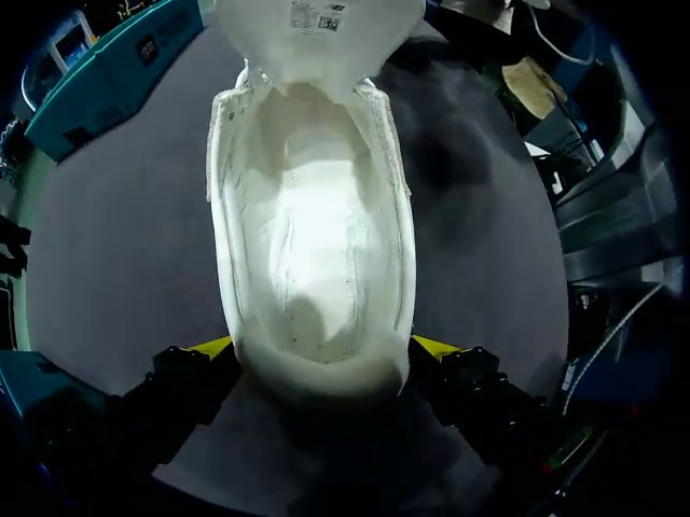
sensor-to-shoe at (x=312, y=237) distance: 0.156 metres
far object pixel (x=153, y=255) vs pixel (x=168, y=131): pixel (x=168, y=131)
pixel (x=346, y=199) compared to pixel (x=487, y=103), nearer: pixel (x=346, y=199)
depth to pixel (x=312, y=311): 0.149 metres
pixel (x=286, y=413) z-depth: 0.144 metres
